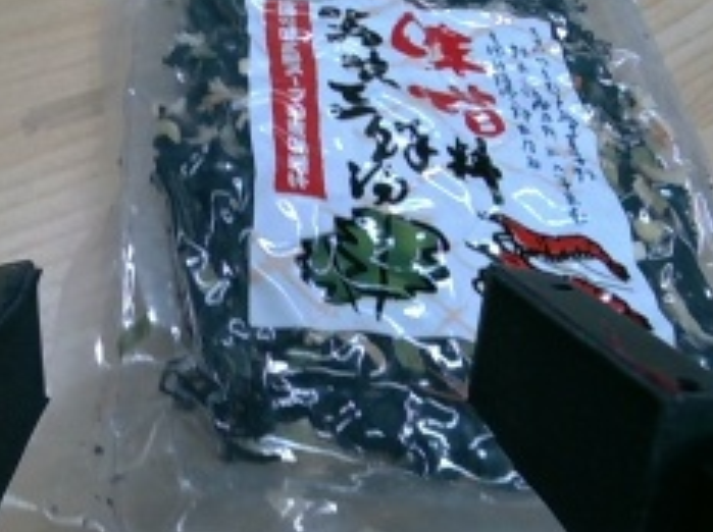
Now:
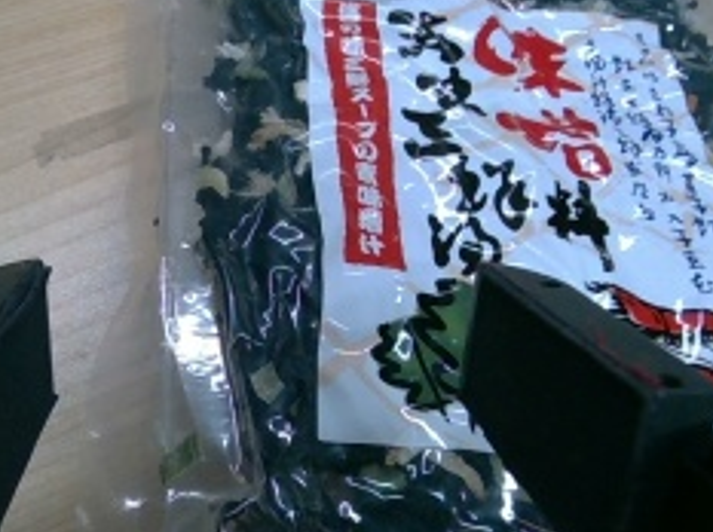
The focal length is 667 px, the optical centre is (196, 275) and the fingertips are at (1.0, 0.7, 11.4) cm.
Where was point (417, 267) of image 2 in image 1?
[336, 198]
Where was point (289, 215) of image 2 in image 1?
[229, 156]
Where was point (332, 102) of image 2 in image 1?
[269, 75]
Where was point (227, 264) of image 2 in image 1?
[177, 190]
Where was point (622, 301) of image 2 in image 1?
[509, 226]
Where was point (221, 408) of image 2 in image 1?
[168, 294]
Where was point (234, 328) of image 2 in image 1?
[180, 236]
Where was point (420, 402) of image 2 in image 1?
[336, 297]
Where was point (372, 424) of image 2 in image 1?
[295, 313]
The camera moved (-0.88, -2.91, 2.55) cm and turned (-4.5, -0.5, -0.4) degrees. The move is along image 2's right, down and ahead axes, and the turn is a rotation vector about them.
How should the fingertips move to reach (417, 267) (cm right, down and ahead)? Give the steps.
In image 1: (336, 198)
Lens distortion: small
Corrected for the turn = (336, 198) rotated by (4.5, 0.5, 0.4) degrees = (345, 145)
Shift in y = 145 - 267 = -122 px
Pixels from centre = 145 - 275 = -130 px
Depth = (focal length * move down - pixels from centre * move ahead) / shift = (667 * (-2.91) - (-130) * 2.55) / (-122) = (-1940.97 - (-331.5)) / (-122) = -1609.47 / (-122) = 13.2 cm
Right of the camera = (x - centre x) * depth / focal length = (417 - 196) * 13.2 / 667 = 4.4 cm
Down from the camera = (y - centre y) * depth / focal length = (267 - 275) * 13.2 / 667 = -0.2 cm
From the fingertips = (right, down, depth) - fingertips = (4.4, -0.2, 13.2) - (1.0, 0.7, 11.4) = (3.4, -0.9, 1.8) cm
If I closed now, would that point be between the fingertips? no
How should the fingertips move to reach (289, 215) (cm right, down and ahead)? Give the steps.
In image 1: (229, 156)
Lens distortion: small
Corrected for the turn = (229, 156) rotated by (4.5, 0.5, 0.4) degrees = (236, 101)
Shift in y = 101 - 215 = -114 px
Pixels from centre = 101 - 275 = -174 px
Depth = (focal length * move down - pixels from centre * move ahead) / shift = (667 * (-2.91) - (-174) * 2.55) / (-114) = (-1940.97 - (-443.7)) / (-114) = -1497.27 / (-114) = 13.1 cm
Right of the camera = (x - centre x) * depth / focal length = (289 - 196) * 13.1 / 667 = 1.8 cm
Down from the camera = (y - centre y) * depth / focal length = (215 - 275) * 13.1 / 667 = -1.2 cm
From the fingertips = (right, down, depth) - fingertips = (1.8, -1.2, 13.1) - (1.0, 0.7, 11.4) = (0.8, -1.9, 1.7) cm
If I closed now, would that point be between the fingertips? no
